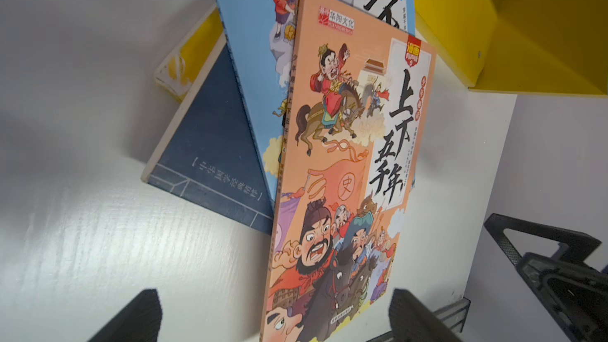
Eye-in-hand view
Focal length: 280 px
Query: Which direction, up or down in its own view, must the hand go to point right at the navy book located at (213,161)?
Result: Up
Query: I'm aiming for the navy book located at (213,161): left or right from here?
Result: Left
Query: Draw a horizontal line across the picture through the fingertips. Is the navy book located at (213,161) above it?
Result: Yes
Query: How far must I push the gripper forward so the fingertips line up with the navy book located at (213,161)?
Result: 6.3 centimetres
